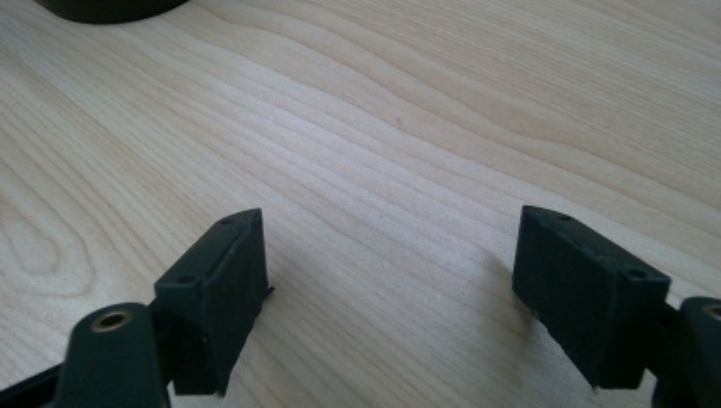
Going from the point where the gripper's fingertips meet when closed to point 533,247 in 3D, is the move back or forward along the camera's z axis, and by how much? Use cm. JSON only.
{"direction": "back", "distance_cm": 3.0}

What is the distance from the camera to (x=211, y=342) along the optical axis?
6.2cm

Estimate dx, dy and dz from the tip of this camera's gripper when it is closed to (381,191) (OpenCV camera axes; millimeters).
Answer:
(-2, -11, 9)

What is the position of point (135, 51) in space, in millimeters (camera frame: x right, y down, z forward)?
(-95, -64, 154)

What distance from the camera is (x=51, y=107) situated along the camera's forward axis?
0.139 metres

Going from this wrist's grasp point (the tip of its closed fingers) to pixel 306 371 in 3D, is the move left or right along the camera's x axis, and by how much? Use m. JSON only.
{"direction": "left", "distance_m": 0.022}

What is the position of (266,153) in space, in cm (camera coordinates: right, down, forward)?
(-3.2, -1.7, 12.8)

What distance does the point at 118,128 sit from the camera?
0.134m

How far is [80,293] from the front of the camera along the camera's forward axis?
10.4cm

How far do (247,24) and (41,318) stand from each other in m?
0.133

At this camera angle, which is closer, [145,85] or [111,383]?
[111,383]

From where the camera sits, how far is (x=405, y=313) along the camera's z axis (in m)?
0.102

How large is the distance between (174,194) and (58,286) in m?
0.040

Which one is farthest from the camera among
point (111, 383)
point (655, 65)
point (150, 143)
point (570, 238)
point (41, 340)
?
point (655, 65)

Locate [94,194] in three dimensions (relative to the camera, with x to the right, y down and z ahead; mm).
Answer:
(-87, -3, 120)

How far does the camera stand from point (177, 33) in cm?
16.0

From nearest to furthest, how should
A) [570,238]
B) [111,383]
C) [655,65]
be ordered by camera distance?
[111,383] → [570,238] → [655,65]

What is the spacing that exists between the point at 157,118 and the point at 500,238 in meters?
0.128

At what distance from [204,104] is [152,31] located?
5.5 centimetres

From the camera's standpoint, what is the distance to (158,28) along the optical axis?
6.40 inches

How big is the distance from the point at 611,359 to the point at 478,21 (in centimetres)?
14.9

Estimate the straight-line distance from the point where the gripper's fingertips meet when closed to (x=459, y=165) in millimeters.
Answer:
35

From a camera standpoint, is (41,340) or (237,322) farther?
(41,340)

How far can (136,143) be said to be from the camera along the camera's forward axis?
0.427 feet

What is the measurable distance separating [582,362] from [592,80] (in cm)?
12.2

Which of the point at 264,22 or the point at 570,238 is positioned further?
the point at 264,22

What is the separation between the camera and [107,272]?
10.7 cm
